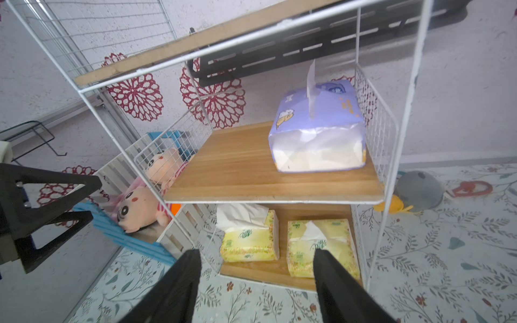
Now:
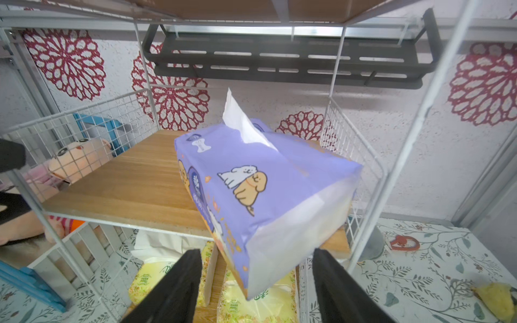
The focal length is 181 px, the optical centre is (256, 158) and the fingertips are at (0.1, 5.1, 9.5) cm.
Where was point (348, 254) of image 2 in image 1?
[383, 195]
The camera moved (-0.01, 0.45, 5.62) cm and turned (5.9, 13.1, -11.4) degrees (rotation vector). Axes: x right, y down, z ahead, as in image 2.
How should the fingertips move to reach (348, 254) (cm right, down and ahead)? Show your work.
Match in image 1: (383, 195)
Lens distortion: small
With the camera's turn undone = (383, 195) rotated by (-5.9, -13.1, 11.4) degrees = (322, 228)
Parallax in x = 322 − 348 = -26 px
Pixels from centre = 322 − 256 = 66 px
Depth = (focal length × move right − pixels from centre × move ahead) ÷ parallax = (181 × (-0.01) − 66 × 5.62) ÷ (-26) = (-1.81 − 370.92) ÷ (-26) = -372.73 ÷ (-26) = 14.3 cm
Right of the camera ≈ 7.3 cm
Down from the camera ≈ 7.1 cm
Offset = (right, down, depth) − fingertips = (7.3, 7.1, 14.3) − (0.1, 5.1, 9.5) = (7.2, 2.0, 4.8) cm
Between the fingers? no
